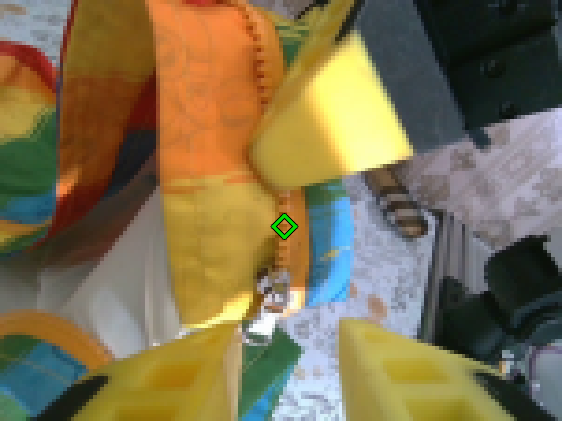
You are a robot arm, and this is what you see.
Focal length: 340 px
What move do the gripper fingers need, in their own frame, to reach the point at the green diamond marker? Left 0.1 in, up 1.1 in, forward 0.5 in.
